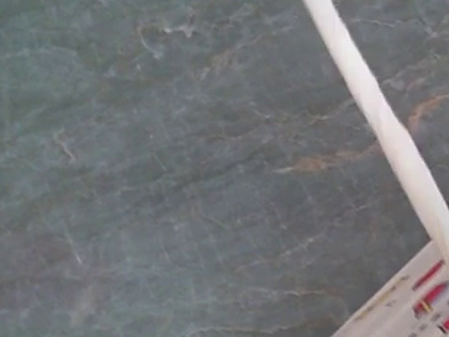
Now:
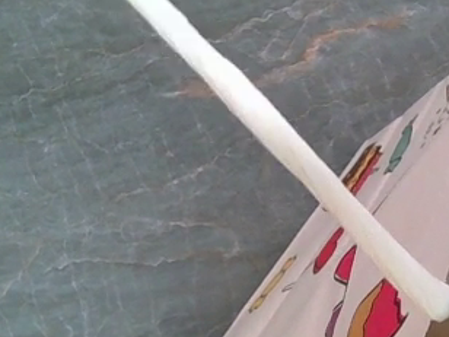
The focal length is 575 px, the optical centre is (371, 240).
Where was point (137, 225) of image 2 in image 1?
[255, 295]
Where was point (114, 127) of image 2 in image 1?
[234, 204]
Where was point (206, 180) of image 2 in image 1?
[316, 249]
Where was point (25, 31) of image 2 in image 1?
[159, 123]
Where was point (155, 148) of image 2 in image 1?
[270, 221]
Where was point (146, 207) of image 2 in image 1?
[262, 278]
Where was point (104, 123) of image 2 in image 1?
[225, 201]
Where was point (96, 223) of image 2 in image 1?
[219, 294]
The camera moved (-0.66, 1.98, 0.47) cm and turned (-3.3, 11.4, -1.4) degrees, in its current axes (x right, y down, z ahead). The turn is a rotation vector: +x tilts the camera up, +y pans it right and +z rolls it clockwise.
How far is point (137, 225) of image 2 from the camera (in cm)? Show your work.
In image 1: (255, 295)
Lens distortion: small
With the camera's turn undone = (255, 295) rotated by (3.3, -11.4, 1.4) degrees = (129, 260)
Shift in y = 260 - 225 = 35 px
Pixels from centre = 260 - 240 = 20 px
Depth = (focal length × move down - pixels from centre × move ahead) / shift = (575 × 1.98 - 20 × 0.47) / 35 = (1138.5 - 9.4) / 35 = 1129.1 / 35 = 32.3 cm
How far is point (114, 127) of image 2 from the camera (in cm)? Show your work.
In image 1: (234, 204)
Lens distortion: small
With the camera's turn undone = (234, 204) rotated by (3.3, -11.4, 1.4) degrees = (106, 162)
Shift in y = 162 - 127 = 35 px
Pixels from centre = 162 - 240 = -78 px
Depth = (focal length × move down - pixels from centre × move ahead) / shift = (575 × 1.98 - (-78) × 0.47) / 35 = (1138.5 - (-36.66)) / 35 = 1175.16 / 35 = 33.6 cm
